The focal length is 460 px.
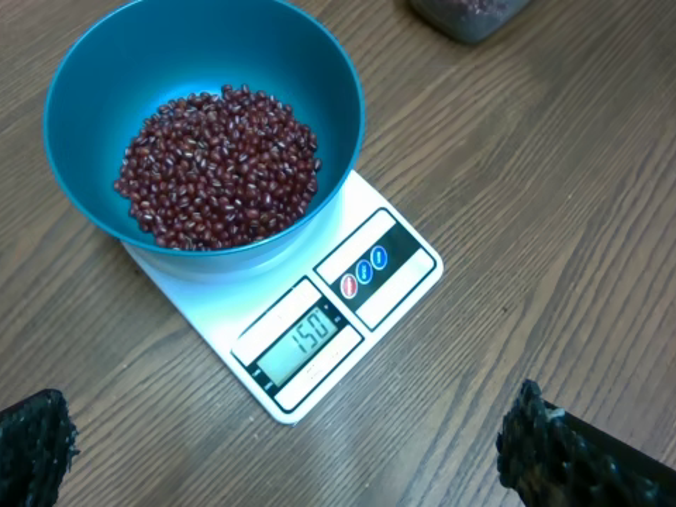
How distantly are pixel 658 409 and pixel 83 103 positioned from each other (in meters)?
0.409

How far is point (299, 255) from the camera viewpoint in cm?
30.0

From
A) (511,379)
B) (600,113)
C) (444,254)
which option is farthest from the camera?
(600,113)

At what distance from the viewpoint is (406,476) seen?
0.284 meters

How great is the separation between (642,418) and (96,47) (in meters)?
0.411

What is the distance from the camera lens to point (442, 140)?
14.61 inches

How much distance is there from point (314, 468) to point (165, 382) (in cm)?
10.7

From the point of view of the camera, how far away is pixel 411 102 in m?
0.380

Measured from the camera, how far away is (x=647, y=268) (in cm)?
35.5

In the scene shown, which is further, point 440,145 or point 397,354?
point 440,145

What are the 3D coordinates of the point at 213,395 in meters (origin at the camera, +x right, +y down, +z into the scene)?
(-0.079, 0.090, 0.284)

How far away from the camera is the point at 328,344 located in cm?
28.9

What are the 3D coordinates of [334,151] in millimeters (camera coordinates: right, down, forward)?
(-3, -62, 280)

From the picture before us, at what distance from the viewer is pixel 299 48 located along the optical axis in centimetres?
28.0

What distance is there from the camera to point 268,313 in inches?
11.31

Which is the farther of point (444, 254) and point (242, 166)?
point (444, 254)

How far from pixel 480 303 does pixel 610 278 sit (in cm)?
10.1
